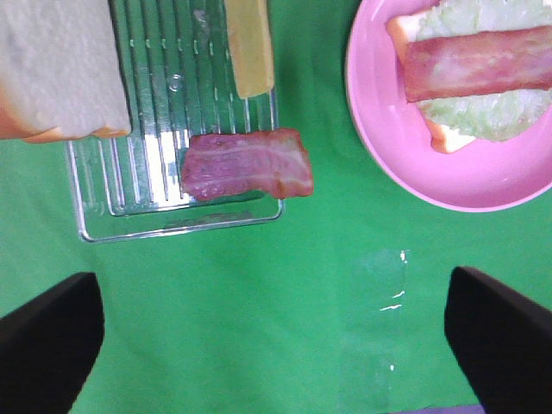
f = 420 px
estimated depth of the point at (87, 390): 338 millimeters
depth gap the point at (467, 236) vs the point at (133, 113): 47 millimeters
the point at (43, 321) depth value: 92 millimeters
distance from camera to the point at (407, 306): 361 millimeters
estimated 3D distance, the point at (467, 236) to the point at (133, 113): 284 millimeters
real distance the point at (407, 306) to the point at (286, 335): 105 millimeters
